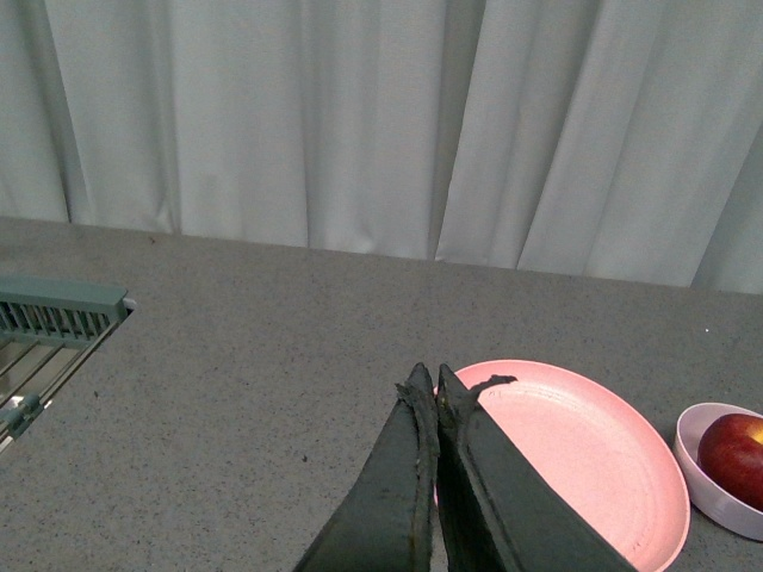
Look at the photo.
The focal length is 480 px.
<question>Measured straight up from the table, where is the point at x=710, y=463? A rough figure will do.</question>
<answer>4 cm</answer>
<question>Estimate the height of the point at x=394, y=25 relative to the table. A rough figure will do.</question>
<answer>32 cm</answer>
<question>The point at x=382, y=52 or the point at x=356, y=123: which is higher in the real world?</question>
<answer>the point at x=382, y=52</answer>
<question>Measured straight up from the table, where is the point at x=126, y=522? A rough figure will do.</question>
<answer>0 cm</answer>
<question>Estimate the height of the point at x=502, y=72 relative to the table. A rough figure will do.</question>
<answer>28 cm</answer>
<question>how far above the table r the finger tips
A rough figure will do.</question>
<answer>29 cm</answer>
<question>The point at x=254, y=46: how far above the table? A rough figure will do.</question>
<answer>28 cm</answer>
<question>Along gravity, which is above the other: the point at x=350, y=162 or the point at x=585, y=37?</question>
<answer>the point at x=585, y=37</answer>
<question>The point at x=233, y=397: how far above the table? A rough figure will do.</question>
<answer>0 cm</answer>
